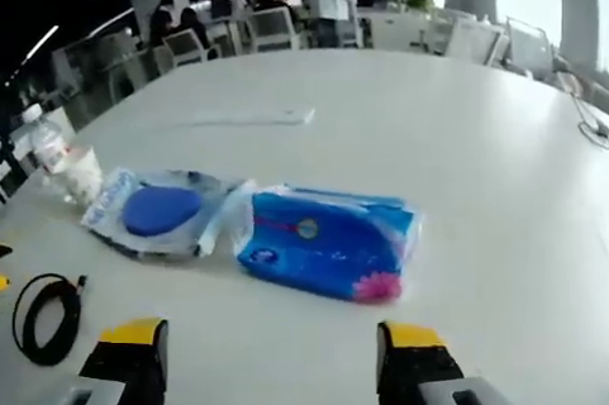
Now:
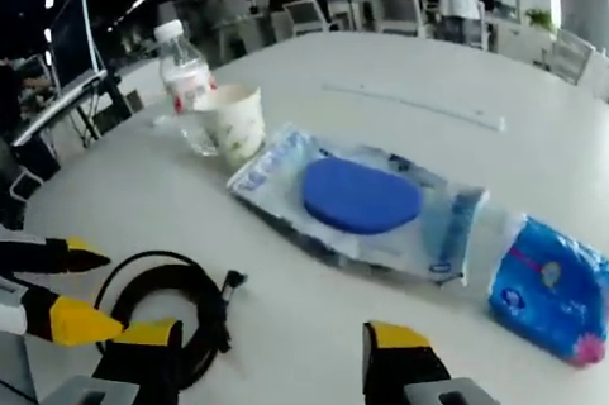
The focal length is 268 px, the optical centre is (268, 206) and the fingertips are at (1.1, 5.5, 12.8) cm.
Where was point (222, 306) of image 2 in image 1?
[77, 299]
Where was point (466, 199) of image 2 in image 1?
[230, 191]
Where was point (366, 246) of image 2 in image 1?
[155, 242]
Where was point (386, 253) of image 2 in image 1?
[163, 244]
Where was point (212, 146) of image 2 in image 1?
[75, 195]
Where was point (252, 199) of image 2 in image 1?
[95, 228]
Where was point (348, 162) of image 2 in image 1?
[156, 187]
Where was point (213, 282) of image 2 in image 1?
[71, 286]
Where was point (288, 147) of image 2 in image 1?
[119, 185]
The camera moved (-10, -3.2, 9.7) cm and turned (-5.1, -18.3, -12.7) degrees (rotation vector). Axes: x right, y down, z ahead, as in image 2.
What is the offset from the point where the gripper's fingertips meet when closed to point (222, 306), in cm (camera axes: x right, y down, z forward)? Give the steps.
Match in image 1: (77, 299)
Lens distortion: too large to triangulate
Depth by eye: about 16.5 cm
Right of the camera: about -3.0 cm
Down from the camera: about 6.6 cm
From the fingertips = (right, down, depth) - fingertips = (-3.0, 6.6, 16.5) - (1.1, 5.5, 12.8) = (-4.1, 1.1, 3.7) cm
Is that point where the fingertips would close? no
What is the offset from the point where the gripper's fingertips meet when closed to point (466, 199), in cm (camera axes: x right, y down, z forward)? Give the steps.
Match in image 1: (230, 191)
Lens distortion: too large to triangulate
Depth by eye: about 16.8 cm
Right of the camera: about 15.5 cm
Down from the camera: about -0.6 cm
From the fingertips = (right, down, depth) - fingertips = (15.5, -0.6, 16.8) - (1.1, 5.5, 12.8) = (14.4, -6.1, 4.0) cm
Is that point where the fingertips would close? no
